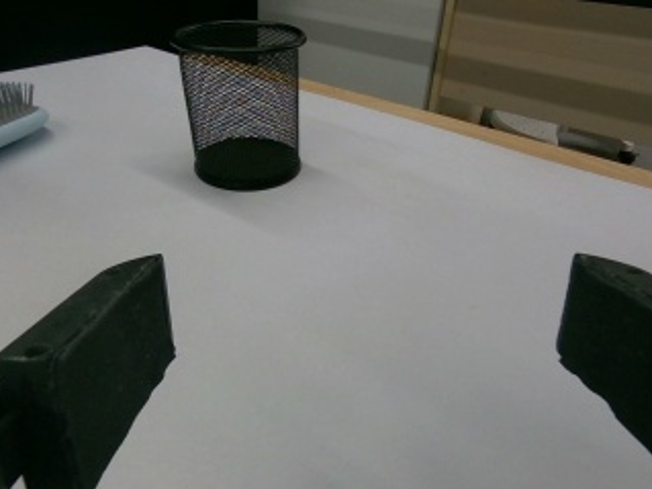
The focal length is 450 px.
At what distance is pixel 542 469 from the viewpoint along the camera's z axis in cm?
16.2

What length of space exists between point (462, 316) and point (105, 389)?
18.9 centimetres

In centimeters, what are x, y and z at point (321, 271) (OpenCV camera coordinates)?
(-0.2, 1.5, 25.1)

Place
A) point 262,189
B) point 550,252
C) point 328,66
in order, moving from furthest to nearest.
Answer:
point 328,66 > point 262,189 > point 550,252

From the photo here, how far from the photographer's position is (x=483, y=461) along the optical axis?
0.537 feet

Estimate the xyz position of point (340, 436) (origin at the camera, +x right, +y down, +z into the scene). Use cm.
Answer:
(0.5, 7.4, 17.0)

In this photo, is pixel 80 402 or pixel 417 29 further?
pixel 417 29

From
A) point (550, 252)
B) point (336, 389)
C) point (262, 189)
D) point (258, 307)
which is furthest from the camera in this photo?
point (262, 189)

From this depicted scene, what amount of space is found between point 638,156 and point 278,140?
1.981 m

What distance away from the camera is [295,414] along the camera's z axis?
0.177m

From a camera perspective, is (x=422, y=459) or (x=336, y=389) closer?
(x=422, y=459)

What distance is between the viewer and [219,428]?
0.559ft

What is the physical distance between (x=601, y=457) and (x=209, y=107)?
0.906 feet

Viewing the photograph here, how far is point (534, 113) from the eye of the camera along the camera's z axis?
4.477ft

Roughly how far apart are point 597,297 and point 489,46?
57.22 inches

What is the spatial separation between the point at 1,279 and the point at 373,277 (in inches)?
7.84

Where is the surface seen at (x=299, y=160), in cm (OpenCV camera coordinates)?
(-2.1, -6.5, 34.4)

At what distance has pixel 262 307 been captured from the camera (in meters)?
0.225

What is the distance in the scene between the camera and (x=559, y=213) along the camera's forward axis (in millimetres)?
314

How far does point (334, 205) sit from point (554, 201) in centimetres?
16.4

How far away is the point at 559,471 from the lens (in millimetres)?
162

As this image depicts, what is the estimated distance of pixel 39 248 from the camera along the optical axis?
0.840 ft
